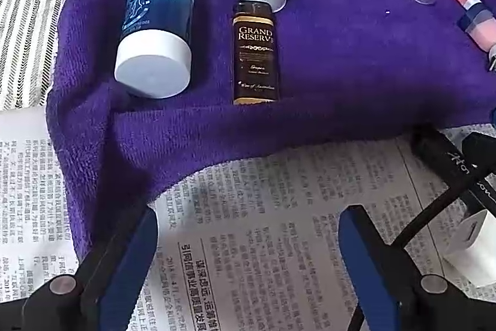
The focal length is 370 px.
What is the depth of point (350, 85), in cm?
20.3
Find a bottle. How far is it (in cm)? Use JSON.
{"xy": [152, 65], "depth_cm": 15.8}
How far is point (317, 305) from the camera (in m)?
0.144
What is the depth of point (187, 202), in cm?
16.1
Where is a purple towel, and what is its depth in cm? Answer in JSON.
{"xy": [372, 62], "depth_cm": 21.5}
